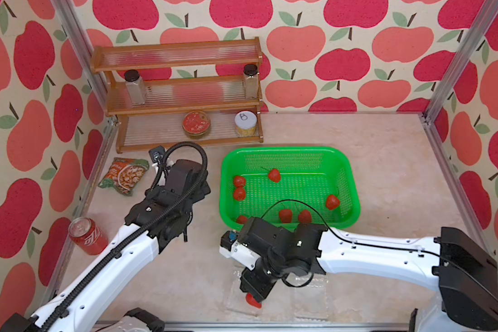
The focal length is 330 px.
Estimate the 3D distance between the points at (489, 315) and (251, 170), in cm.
71.2
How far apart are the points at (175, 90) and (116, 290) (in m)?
0.820
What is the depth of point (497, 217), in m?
0.928
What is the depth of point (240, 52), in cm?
107.9
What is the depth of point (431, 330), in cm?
59.1
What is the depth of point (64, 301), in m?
0.431
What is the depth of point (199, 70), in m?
1.132
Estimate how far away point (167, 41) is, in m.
1.052
